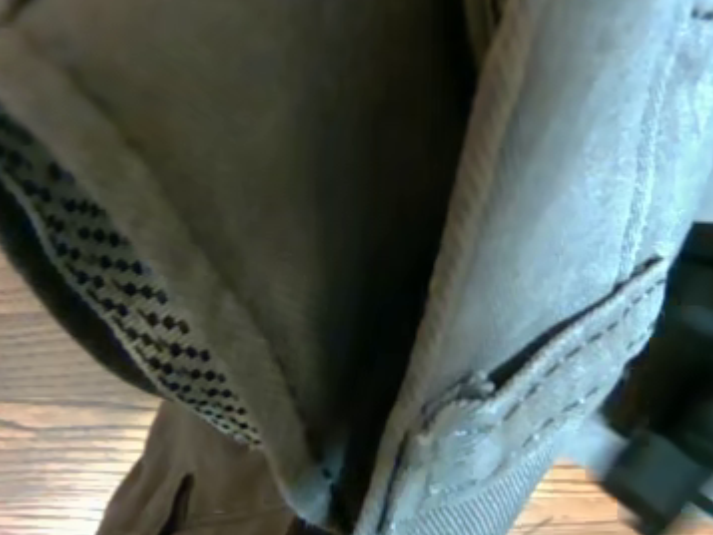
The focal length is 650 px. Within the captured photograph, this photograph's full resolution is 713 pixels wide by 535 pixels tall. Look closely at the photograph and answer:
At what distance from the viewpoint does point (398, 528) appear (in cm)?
6.4

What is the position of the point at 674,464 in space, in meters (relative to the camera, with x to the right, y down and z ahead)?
(0.085, 0.053, 0.170)

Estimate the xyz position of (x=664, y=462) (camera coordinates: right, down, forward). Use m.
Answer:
(0.083, 0.053, 0.171)

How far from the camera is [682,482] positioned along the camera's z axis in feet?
0.56

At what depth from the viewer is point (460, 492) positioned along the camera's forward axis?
68 mm

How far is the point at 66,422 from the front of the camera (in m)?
0.31

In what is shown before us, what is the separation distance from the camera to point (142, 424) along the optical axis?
1.031 ft

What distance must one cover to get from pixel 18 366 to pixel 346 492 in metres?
0.28

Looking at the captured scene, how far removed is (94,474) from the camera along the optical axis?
0.32 meters

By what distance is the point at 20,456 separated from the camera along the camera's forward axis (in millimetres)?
308

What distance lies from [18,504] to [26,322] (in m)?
0.09

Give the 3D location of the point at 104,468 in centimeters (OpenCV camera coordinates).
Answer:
(-11.8, 9.5, 31.6)

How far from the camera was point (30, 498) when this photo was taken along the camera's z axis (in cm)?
31.3

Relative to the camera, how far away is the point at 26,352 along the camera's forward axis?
0.985 ft
